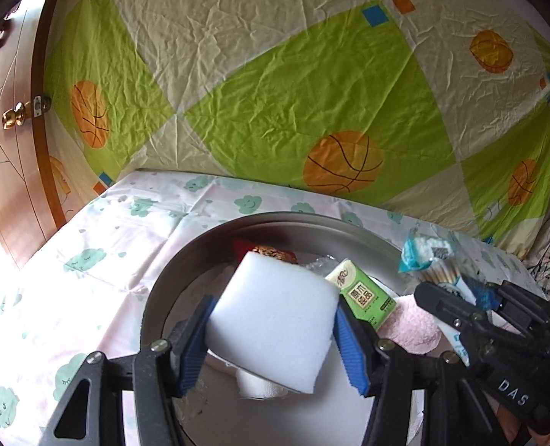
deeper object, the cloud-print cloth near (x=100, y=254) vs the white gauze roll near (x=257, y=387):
cloud-print cloth
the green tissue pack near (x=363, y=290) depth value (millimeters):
190
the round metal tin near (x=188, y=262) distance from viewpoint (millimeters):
196
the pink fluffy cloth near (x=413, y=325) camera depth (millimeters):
164
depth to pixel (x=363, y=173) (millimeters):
415
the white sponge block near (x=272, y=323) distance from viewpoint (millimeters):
92
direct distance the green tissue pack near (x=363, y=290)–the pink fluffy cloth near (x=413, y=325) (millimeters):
58
